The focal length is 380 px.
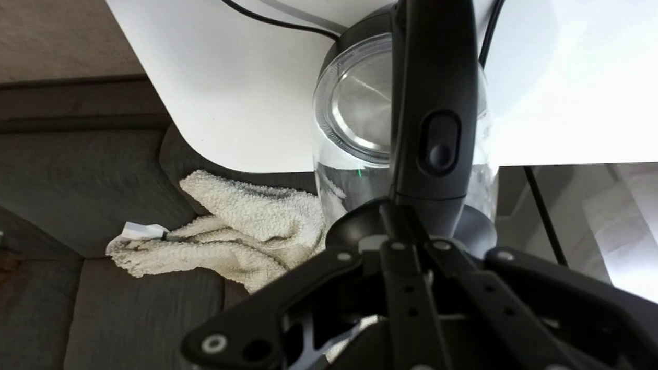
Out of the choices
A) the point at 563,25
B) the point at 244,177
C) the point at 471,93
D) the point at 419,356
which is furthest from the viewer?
the point at 244,177

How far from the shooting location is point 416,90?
0.646 feet

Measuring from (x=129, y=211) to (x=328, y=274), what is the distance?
1.239 m

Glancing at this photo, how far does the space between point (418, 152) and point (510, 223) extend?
1.665m

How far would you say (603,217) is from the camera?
83.6 cm

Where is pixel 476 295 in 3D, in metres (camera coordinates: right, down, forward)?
(0.036, 0.027, 0.095)

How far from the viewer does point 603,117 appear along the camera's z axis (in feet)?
1.394

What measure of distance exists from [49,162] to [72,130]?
0.382 feet

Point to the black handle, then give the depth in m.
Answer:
(435, 63), 0.195 m

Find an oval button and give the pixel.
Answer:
(439,145)

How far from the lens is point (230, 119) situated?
0.458m

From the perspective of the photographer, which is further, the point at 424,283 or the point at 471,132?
the point at 471,132

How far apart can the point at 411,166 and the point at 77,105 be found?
1318 mm

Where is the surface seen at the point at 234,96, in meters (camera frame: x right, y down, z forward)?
(-0.106, -0.099, 0.431)

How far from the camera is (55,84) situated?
4.849 feet

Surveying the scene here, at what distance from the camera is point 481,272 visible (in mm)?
105

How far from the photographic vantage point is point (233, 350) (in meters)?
0.083

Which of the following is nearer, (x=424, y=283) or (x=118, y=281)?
(x=424, y=283)

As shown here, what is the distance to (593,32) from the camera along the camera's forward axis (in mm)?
353

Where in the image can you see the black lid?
(356, 224)
